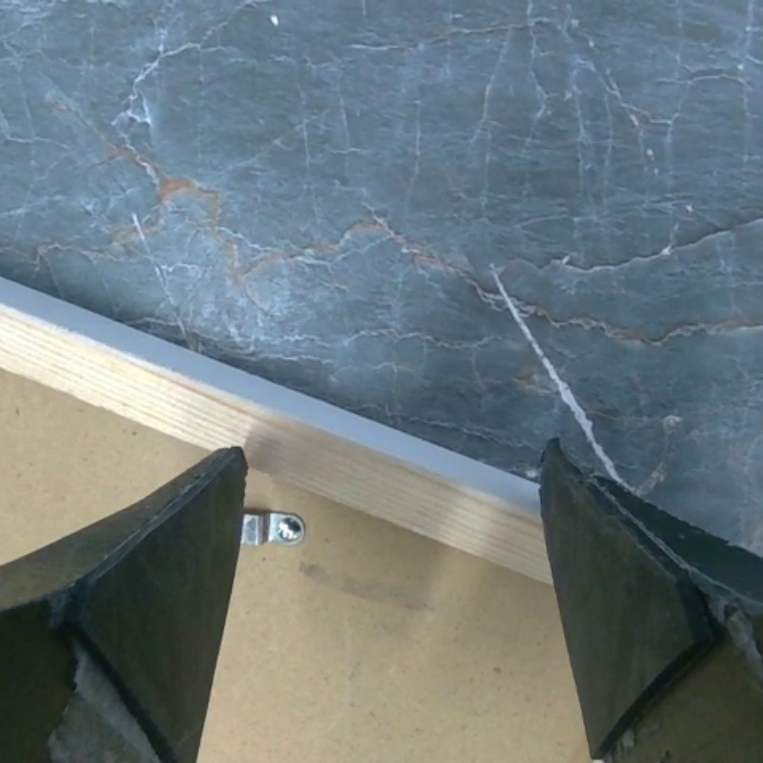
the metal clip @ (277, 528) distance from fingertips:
4 centimeters
